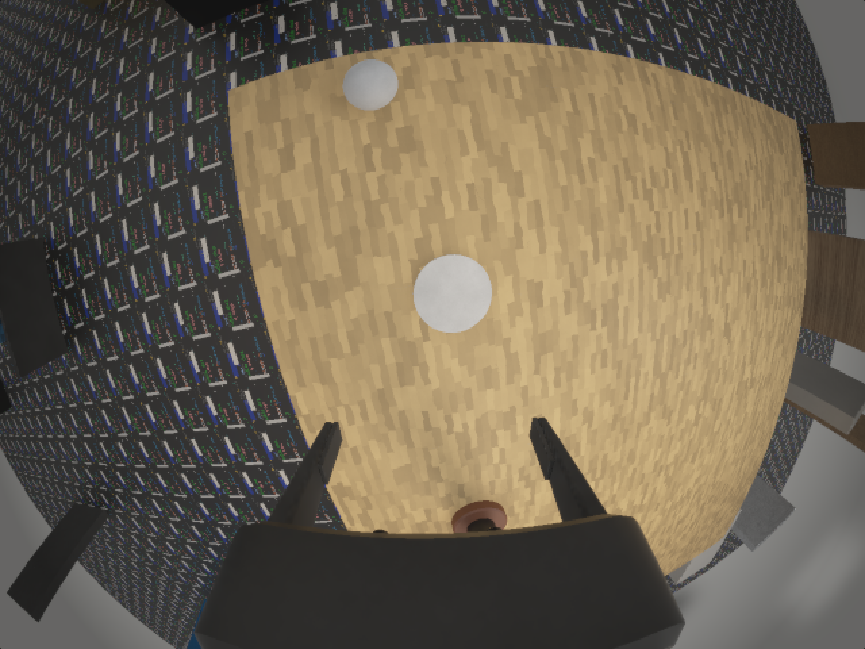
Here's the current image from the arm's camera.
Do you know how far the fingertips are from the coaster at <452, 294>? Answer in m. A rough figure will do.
Around 0.23 m.
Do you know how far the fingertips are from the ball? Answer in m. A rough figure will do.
Around 0.30 m.
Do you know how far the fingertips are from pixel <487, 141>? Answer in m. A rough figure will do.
Around 0.32 m.
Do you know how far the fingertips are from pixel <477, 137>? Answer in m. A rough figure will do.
Around 0.32 m.
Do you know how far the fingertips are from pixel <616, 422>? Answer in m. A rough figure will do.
Around 0.43 m.
